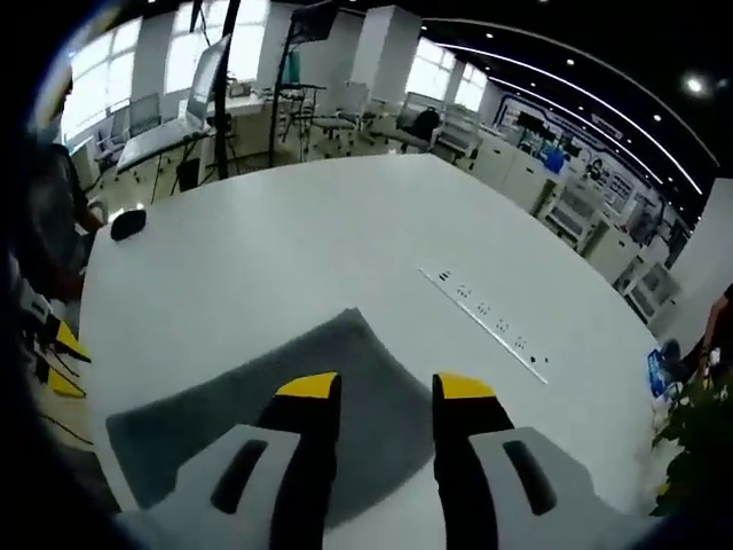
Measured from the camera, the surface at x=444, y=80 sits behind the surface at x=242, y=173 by 7.3 feet.
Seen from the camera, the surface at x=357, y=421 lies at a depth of 0.7 feet.
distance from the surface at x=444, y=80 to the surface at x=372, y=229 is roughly 19.6 feet
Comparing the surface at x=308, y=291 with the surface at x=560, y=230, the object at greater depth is the surface at x=560, y=230.
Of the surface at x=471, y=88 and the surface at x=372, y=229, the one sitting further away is the surface at x=471, y=88.
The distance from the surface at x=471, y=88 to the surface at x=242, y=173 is 19.4 feet.
